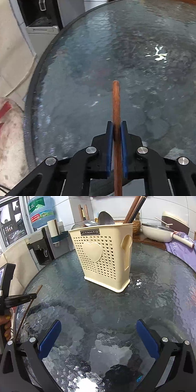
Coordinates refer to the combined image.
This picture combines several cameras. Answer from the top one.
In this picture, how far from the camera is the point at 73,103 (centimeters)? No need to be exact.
16 cm.
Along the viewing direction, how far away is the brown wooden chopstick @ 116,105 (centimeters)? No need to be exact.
12 cm.
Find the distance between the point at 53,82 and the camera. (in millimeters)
178 mm.
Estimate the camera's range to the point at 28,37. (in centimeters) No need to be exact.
77 cm.
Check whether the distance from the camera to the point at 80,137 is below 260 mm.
Yep.
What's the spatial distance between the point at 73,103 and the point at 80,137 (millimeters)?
43 mm.
